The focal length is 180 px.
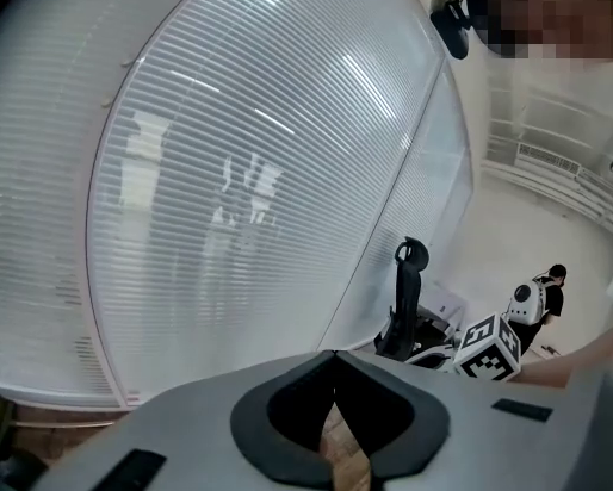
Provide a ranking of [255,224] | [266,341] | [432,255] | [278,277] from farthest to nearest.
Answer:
[432,255]
[266,341]
[278,277]
[255,224]

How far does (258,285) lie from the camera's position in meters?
0.66

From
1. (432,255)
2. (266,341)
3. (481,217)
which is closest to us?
(266,341)

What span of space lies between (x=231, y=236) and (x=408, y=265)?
82.0cm

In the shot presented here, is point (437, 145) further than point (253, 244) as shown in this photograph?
Yes

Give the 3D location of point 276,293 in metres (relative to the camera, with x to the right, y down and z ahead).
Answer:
(-0.127, 0.196, 0.724)

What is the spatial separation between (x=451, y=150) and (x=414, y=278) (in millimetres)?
1314

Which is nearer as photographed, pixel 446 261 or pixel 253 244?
pixel 253 244

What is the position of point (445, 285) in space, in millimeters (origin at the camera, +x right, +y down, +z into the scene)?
(2229, 618, 2342)

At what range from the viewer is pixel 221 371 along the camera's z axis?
68.4 centimetres

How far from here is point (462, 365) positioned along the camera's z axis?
0.14 m

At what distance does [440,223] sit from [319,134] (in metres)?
1.74

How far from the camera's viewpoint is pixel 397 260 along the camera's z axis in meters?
0.97

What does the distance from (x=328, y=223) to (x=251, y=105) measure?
1.628ft

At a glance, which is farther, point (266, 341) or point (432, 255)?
point (432, 255)

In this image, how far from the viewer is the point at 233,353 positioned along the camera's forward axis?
2.282 feet

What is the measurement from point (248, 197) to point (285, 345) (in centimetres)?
75.2

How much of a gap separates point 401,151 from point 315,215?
61.8cm

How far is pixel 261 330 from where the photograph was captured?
0.75 m

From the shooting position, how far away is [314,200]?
667 mm

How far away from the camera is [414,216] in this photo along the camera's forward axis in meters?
1.17

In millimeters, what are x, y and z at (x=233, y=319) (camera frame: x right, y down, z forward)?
(-288, 280, 646)

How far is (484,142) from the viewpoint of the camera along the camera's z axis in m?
1.84
